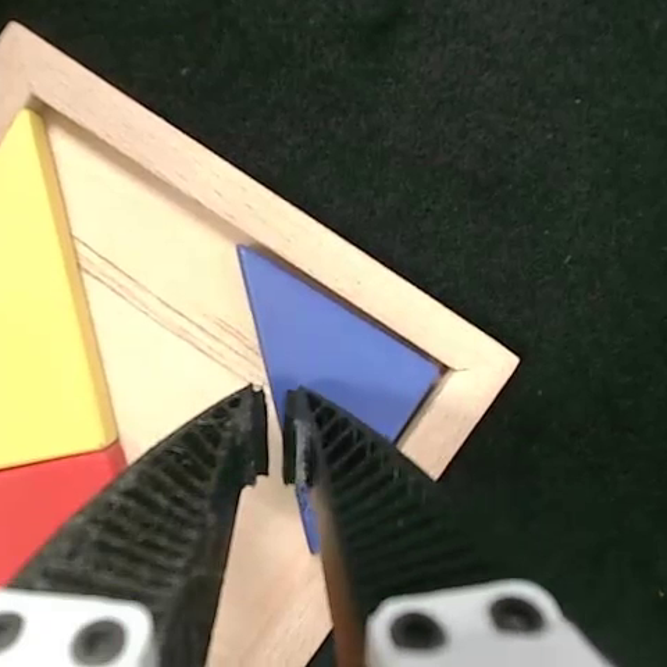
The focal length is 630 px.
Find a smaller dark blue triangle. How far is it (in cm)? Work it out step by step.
Location: (332, 355)
Endpoints: (277, 411), (342, 306)
Apparent size = √((342 - 277)² + (411 - 306)²) = 123 px
Physical size ≈ 2.6 cm
Depth = focal length · physical size / apparent size = 630 · 2.6 / 123 = 13.3 cm
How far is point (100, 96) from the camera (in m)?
0.127
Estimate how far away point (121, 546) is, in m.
0.089
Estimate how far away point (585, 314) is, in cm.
13.9
